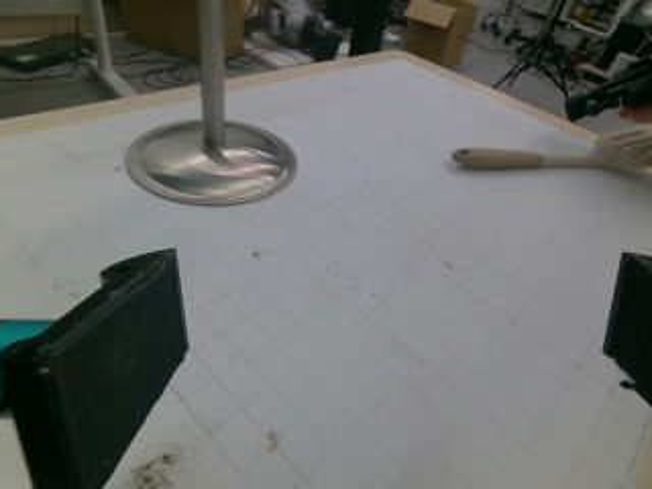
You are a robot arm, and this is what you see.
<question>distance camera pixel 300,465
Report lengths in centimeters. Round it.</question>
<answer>21 cm.</answer>
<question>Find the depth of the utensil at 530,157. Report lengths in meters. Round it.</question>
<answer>0.49 m.</answer>
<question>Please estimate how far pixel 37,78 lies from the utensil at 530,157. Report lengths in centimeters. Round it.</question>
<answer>203 cm.</answer>
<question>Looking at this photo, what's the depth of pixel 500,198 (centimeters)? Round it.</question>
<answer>43 cm.</answer>
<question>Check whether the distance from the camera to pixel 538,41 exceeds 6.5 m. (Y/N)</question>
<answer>N.</answer>
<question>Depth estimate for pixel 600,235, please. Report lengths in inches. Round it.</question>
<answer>16 in.</answer>
